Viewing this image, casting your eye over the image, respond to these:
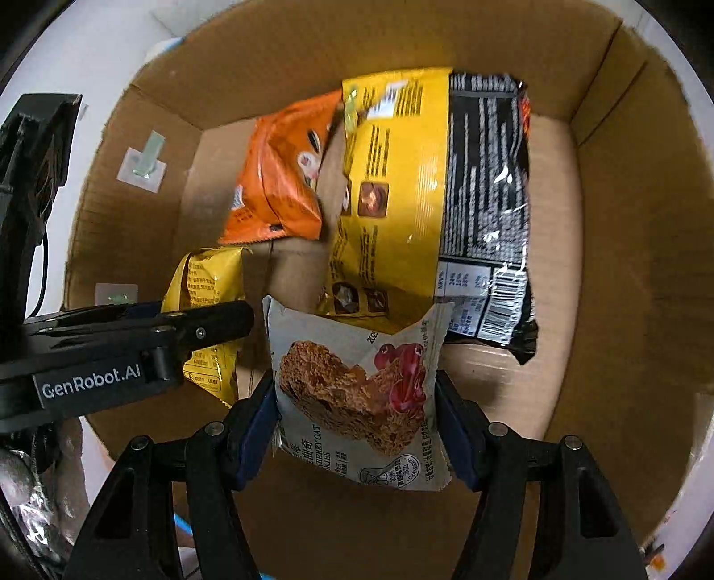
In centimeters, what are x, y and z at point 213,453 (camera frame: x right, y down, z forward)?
(-3.6, 4.1, 6.0)

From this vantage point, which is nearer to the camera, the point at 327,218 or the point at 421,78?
the point at 421,78

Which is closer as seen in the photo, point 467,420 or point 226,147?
point 467,420

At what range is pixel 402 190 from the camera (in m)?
0.143

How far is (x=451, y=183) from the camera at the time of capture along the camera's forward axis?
0.131 meters

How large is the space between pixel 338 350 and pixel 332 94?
19.9 cm

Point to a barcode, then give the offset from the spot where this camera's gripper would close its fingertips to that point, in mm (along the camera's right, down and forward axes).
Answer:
(504, 305), offset (80, -34, 1)

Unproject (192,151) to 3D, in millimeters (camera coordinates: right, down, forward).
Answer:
(-184, -177, 257)

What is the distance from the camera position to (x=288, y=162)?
7.39 inches

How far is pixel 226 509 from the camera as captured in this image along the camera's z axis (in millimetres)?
44

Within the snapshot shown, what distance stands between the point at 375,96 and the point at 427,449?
202mm

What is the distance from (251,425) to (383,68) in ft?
0.742

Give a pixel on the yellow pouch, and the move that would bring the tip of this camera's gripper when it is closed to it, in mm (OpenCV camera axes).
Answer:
(211, 278), offset (-76, -49, 11)

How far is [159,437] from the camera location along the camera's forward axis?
6.21 inches

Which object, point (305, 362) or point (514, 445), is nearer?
point (514, 445)

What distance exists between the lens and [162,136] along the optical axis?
0.216 m

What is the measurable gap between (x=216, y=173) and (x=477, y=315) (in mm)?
281

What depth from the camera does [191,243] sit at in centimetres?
26.1

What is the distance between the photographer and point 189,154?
0.256m
